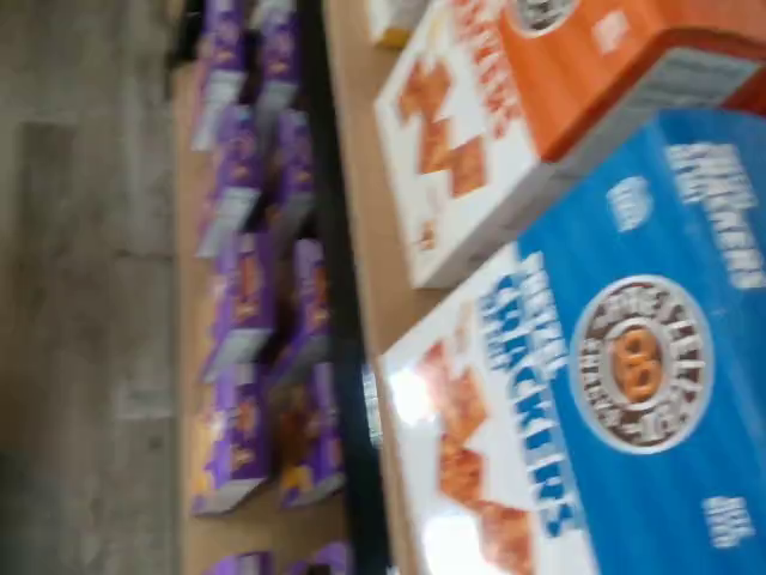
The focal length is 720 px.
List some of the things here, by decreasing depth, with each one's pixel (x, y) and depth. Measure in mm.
purple snack box: [277, 20]; 1135 mm
purple snack box: [222, 65]; 1082 mm
purple snack box: [295, 194]; 1022 mm
purple snack box: [237, 188]; 966 mm
purple snack box: [309, 345]; 948 mm
purple snack box: [245, 309]; 889 mm
purple snack box: [320, 474]; 878 mm
purple snack box: [236, 446]; 813 mm
orange cracker box: [492, 110]; 363 mm
blue cracker box: [591, 399]; 253 mm

